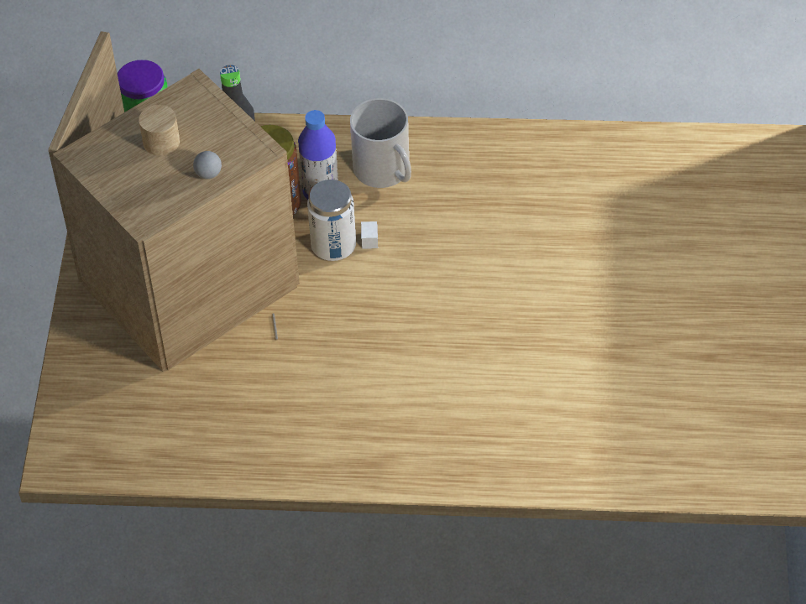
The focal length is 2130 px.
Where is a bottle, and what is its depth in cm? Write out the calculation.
Pixel: (316, 152)
Opposite edges: (300, 155), (336, 152)
Span in the image = √((336 − 300)² + (155 − 152)²) = 36 px
Physical span ≈ 5.6 cm
Depth = focal length × physical span ÷ span in the image = 2130 × 5.6 ÷ 36 = 331.3 cm
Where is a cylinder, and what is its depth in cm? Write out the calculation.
Pixel: (159, 130)
Opposite edges: (155, 105), (163, 154)
Span in the image = √((163 − 155)² + (154 − 105)²) = 50 px
Physical span ≈ 7.1 cm
Depth = focal length × physical span ÷ span in the image = 2130 × 7.1 ÷ 50 = 302.5 cm
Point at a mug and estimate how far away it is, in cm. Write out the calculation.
Pixel: (380, 143)
Opposite edges: (377, 98), (383, 187)
Span in the image = √((383 − 377)² + (187 − 98)²) = 89 px
Physical span ≈ 14.1 cm
Depth = focal length × physical span ÷ span in the image = 2130 × 14.1 ÷ 89 = 337.4 cm
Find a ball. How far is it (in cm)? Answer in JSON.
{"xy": [206, 164], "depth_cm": 298.3}
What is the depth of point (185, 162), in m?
3.034
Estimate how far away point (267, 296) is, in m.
3.244
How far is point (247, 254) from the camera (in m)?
3.136
